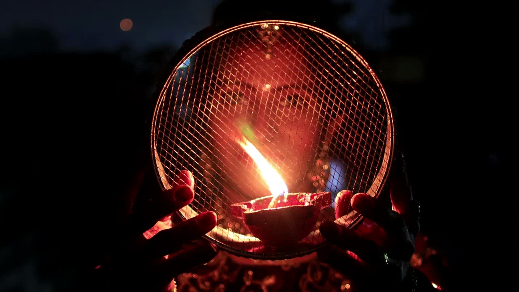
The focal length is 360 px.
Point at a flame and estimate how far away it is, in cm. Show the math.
Pixel: (267, 172)
Endpoints: (243, 136), (285, 201)
Size in the image = √((285 - 243)² + (201 - 136)²) = 77 px
Physical size ≈ 5.9 cm
Depth = focal length × physical size / size in the image = 360 × 5.9 / 77 = 27.6 cm
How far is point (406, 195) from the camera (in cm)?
25.5
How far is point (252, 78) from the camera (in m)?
0.332
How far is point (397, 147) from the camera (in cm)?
24.2
